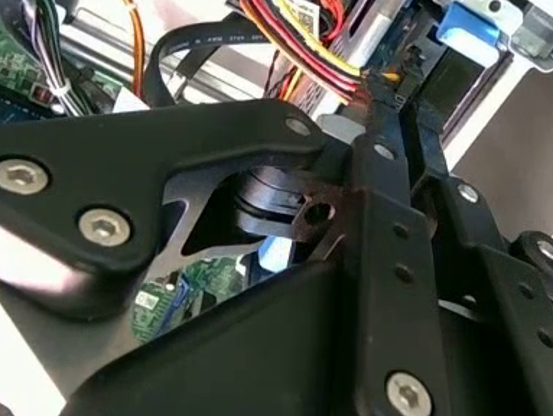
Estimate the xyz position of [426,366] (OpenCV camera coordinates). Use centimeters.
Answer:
(1.8, 1.9, 7.0)

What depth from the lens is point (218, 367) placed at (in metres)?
0.069

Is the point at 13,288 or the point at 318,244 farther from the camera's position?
the point at 318,244

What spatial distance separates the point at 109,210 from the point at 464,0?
10.7 cm

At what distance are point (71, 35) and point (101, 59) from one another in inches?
0.74

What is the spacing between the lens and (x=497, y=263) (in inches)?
3.72

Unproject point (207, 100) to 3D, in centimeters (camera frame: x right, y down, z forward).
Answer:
(-3.8, -6.0, 32.4)

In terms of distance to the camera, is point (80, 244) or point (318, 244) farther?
point (318, 244)

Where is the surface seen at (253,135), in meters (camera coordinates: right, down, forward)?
(-0.004, -0.013, 0.102)

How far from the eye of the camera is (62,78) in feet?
0.771

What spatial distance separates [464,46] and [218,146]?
80 millimetres

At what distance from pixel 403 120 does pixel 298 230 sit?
0.159 ft

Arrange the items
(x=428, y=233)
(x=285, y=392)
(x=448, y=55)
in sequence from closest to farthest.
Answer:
1. (x=285, y=392)
2. (x=428, y=233)
3. (x=448, y=55)

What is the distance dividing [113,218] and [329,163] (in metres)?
0.052

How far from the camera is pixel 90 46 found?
1.006 feet

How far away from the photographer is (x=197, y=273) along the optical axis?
368mm

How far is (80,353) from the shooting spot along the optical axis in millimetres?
72

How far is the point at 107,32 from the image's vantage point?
0.998ft

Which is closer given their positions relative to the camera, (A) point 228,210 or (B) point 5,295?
(B) point 5,295

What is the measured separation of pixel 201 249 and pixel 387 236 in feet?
0.137

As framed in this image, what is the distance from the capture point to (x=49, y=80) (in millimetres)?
239

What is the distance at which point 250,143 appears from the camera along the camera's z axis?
0.100 m

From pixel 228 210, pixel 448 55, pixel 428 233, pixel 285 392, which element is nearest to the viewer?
pixel 285 392
